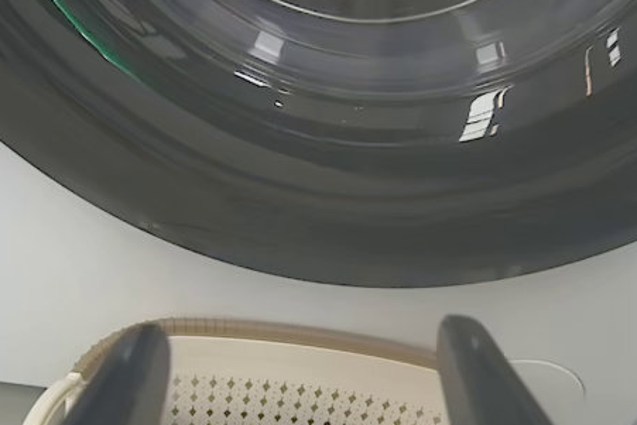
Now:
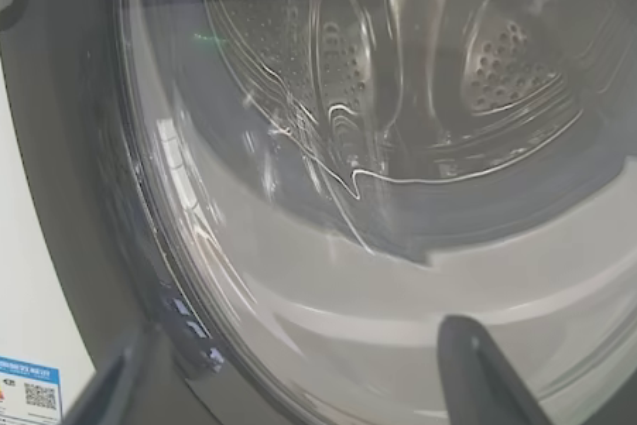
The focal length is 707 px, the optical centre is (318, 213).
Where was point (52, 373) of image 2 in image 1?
out of view
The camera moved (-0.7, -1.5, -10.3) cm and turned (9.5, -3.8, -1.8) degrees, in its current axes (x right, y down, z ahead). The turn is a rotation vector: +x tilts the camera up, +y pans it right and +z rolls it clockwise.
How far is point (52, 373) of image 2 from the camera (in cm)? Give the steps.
Same point in image 1: out of view, so can't triangulate
Depth ≈ 55.5 cm
